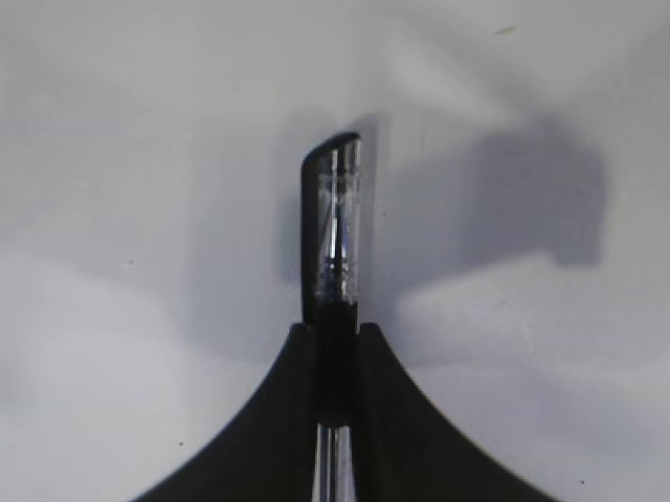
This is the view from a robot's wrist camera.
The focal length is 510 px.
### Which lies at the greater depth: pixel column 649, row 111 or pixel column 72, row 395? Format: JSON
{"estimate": "pixel column 72, row 395"}

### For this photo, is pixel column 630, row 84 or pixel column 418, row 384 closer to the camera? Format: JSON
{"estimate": "pixel column 630, row 84"}

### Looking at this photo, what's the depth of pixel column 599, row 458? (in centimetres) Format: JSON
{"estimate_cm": 13.5}

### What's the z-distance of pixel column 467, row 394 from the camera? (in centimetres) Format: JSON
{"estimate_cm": 13.1}

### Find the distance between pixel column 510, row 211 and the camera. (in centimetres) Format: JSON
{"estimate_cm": 11.7}

